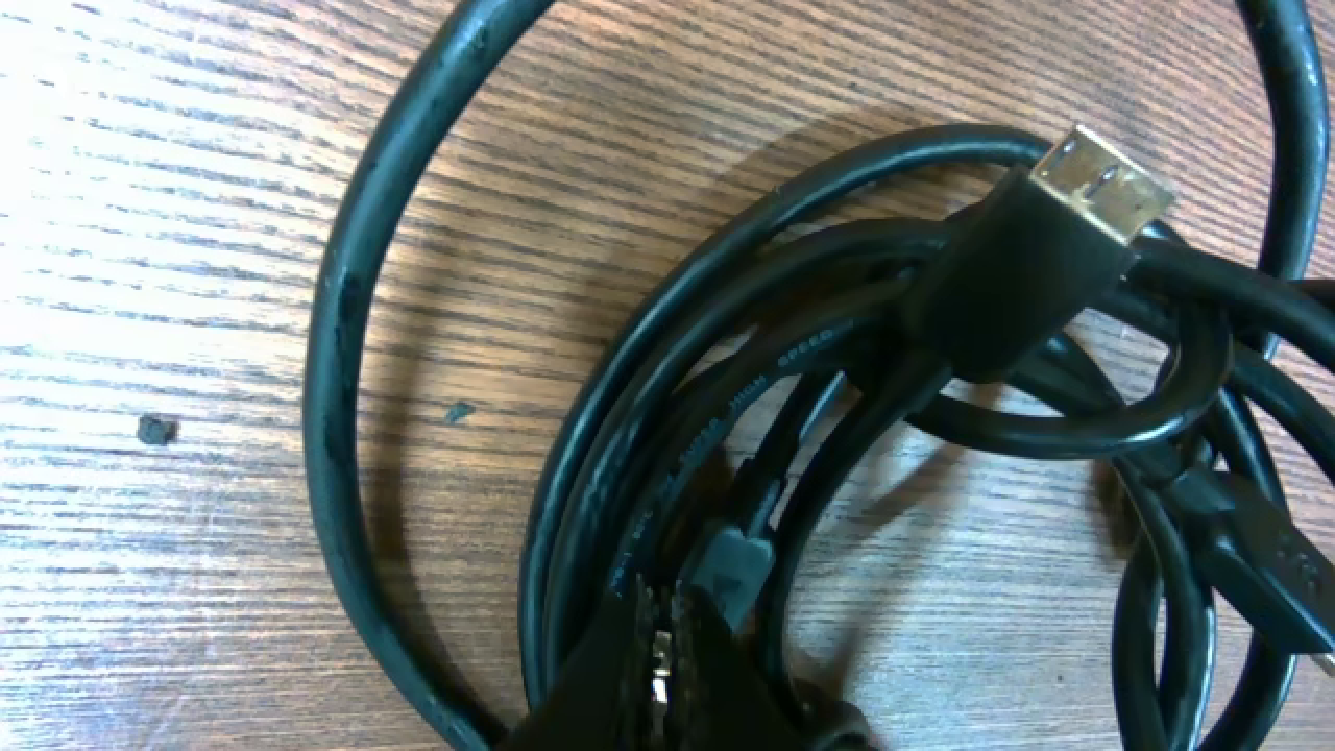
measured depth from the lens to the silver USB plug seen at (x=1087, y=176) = 6.7 cm.
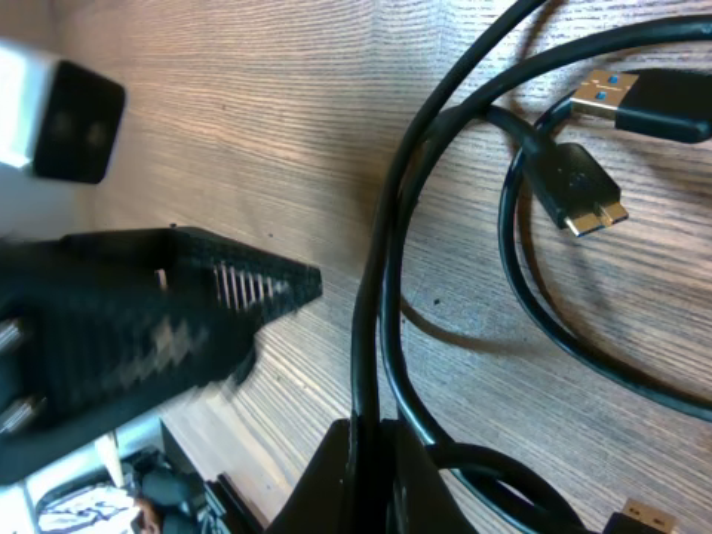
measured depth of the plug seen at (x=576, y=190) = 12.4 cm.
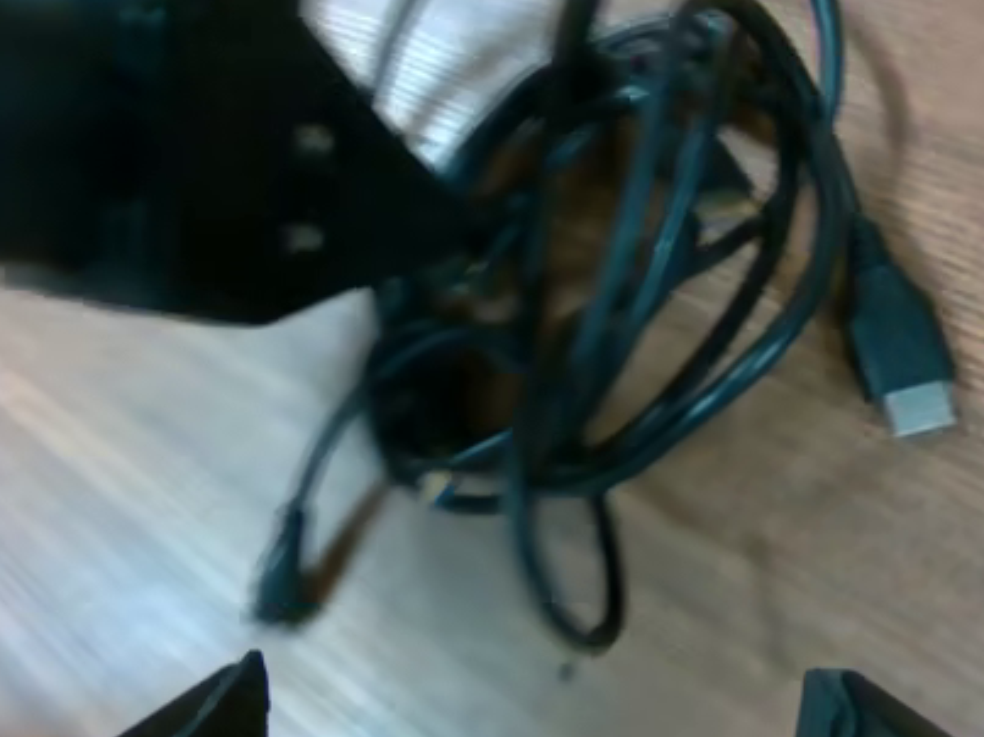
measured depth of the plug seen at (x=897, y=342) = 18.4 cm.
